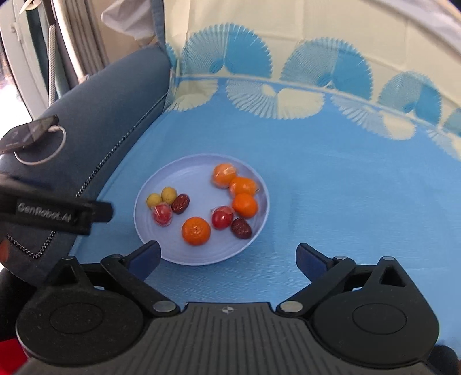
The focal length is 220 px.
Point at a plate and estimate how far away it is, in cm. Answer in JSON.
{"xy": [189, 173], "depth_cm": 36.3}
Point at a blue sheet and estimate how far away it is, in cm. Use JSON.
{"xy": [356, 193], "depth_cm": 32.4}
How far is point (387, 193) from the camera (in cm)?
31.6
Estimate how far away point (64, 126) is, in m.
0.272
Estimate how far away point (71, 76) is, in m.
0.587
